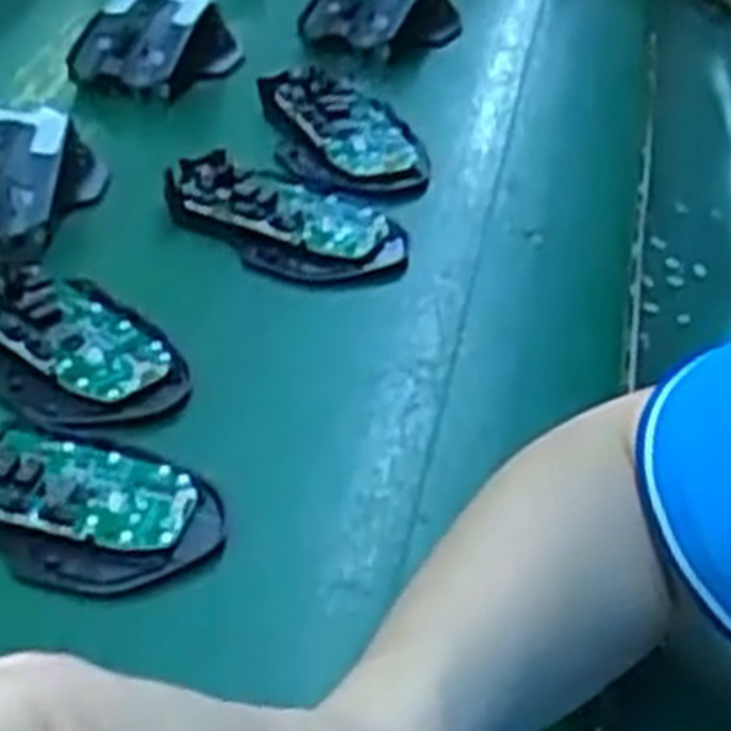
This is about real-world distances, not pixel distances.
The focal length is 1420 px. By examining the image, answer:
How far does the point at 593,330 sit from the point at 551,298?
28mm

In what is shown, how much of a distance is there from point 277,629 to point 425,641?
8.42 inches

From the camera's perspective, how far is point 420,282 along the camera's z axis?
62.9 centimetres

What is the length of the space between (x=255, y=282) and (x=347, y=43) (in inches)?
9.22

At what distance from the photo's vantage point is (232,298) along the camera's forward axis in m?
0.612

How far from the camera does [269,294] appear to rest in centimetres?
61.9

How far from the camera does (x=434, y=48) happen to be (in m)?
0.839

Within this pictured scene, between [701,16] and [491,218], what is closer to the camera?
[491,218]

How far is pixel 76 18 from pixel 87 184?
0.796ft

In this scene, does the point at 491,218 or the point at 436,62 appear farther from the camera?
the point at 436,62

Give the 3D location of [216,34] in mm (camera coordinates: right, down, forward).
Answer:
(-81, -179, 785)

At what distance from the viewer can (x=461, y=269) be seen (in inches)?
25.46

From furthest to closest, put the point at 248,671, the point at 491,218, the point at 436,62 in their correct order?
the point at 436,62
the point at 491,218
the point at 248,671

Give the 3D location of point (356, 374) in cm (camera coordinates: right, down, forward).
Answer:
(-0.4, 0.4, 58.2)

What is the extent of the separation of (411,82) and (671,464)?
1.530 ft

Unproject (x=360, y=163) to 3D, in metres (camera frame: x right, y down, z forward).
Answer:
(-0.003, -0.099, 0.707)

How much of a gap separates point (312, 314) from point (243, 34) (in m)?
0.269

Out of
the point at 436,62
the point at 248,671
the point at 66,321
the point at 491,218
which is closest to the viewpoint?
the point at 248,671

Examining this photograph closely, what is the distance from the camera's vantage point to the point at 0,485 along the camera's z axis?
476mm

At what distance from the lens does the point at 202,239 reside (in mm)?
639

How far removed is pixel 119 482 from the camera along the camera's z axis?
489 mm

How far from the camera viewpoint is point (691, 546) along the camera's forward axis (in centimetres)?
37.2
